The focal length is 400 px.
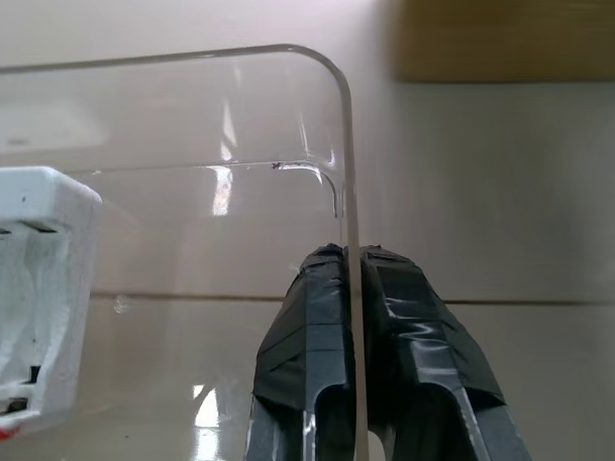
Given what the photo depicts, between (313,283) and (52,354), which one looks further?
(52,354)

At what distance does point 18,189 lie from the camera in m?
0.107

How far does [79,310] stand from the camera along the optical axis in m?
0.112

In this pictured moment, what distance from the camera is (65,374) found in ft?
0.353

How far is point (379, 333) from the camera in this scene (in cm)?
6.6

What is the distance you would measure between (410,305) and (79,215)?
9.7 cm

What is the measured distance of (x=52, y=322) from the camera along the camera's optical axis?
0.351 ft

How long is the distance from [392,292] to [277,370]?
0.079 feet

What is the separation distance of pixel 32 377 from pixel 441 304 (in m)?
0.104

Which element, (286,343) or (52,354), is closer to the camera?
(286,343)

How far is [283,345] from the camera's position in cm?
6.3

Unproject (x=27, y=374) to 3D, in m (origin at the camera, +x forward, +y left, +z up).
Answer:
(0.103, 0.073, -0.038)

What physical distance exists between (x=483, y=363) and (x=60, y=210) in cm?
10.9

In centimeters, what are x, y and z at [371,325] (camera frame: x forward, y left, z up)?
(7.0, -1.1, -1.7)

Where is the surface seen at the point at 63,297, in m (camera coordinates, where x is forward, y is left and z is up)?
(0.108, 0.067, -0.018)

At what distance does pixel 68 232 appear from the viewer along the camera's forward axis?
0.110 m

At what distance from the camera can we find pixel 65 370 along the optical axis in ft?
0.354

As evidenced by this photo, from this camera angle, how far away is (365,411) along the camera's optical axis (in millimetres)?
66

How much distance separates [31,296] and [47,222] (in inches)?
0.81
